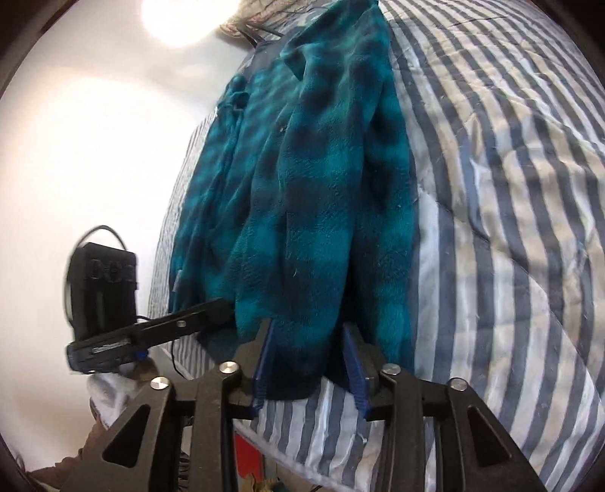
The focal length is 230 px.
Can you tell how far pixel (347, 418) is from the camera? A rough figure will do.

13 centimetres

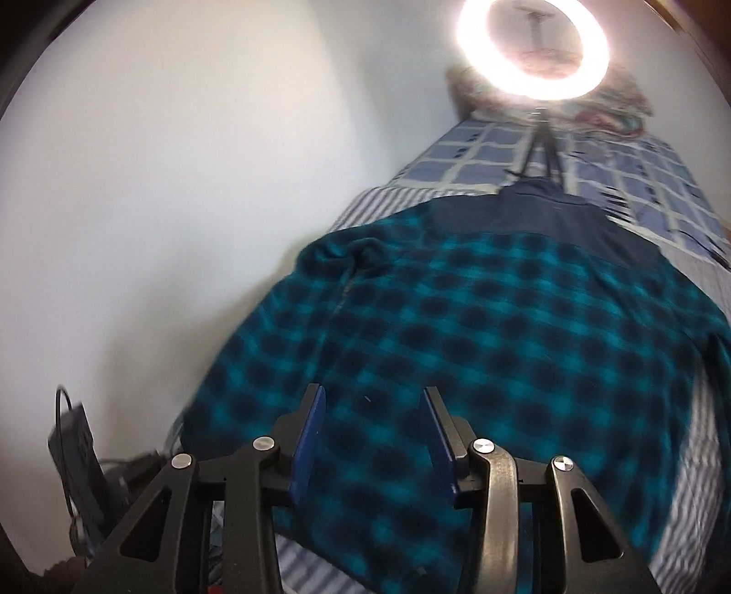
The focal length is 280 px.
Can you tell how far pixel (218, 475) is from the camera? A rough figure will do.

6 centimetres

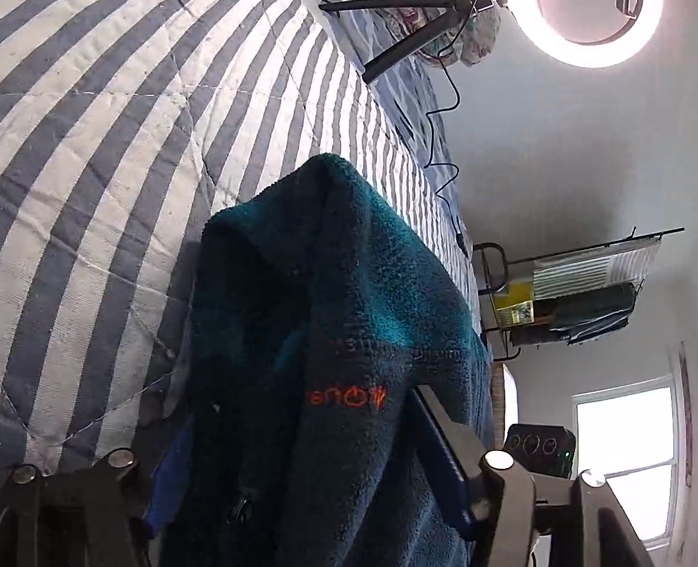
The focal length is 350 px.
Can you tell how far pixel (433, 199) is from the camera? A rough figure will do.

57 centimetres

